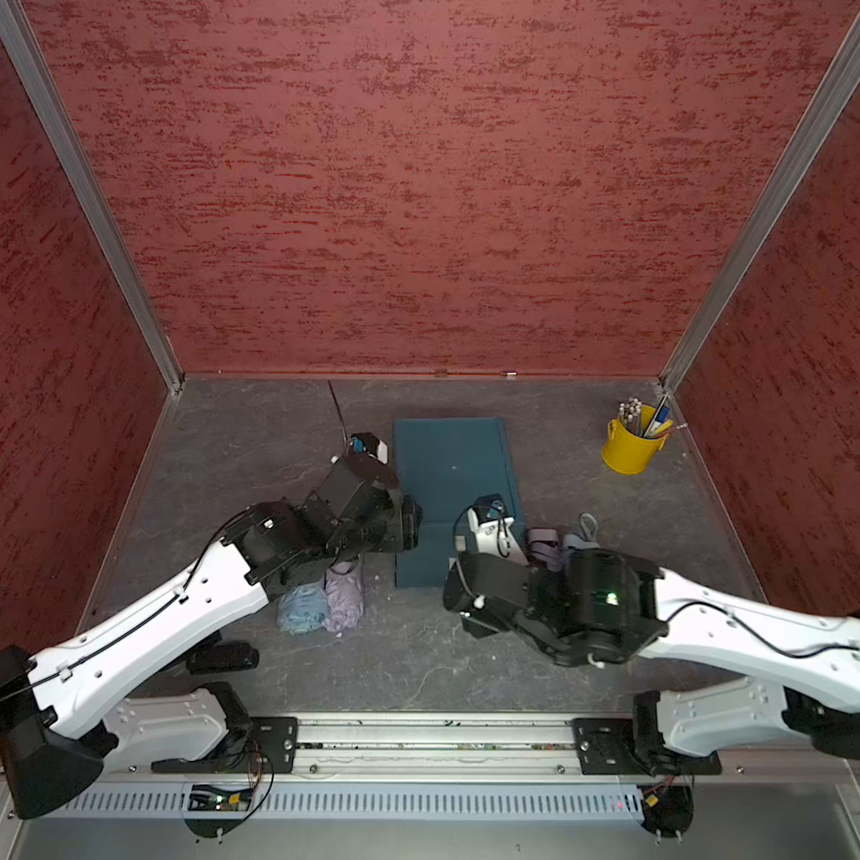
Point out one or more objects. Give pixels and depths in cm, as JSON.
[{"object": "pens in cup", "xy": [649, 421], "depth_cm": 102.8}, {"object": "yellow pen cup", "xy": [626, 453], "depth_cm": 103.2}]
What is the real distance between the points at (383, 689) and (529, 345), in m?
0.788
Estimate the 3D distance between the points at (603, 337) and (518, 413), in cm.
26.1
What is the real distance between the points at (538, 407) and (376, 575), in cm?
53.9
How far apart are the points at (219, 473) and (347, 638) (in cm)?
43.7
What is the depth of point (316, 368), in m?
1.261
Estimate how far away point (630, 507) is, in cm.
101.8
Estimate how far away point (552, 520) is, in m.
1.004
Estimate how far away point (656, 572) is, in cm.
43.1
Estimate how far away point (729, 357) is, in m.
1.069
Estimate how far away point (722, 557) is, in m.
0.963
